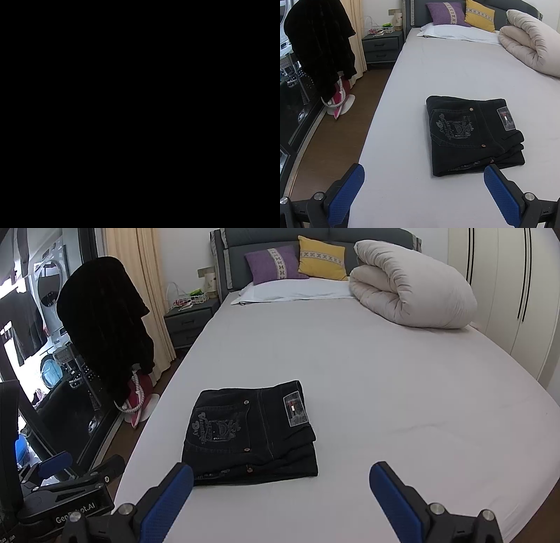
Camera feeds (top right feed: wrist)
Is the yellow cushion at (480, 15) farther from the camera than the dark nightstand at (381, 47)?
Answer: no
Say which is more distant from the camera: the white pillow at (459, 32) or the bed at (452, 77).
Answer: white pillow
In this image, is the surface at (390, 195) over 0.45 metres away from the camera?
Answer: no
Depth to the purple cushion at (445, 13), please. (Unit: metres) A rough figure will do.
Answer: 1.27
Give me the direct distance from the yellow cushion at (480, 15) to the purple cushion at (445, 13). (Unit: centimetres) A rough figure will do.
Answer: 41
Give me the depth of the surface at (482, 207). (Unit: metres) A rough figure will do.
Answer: 0.25
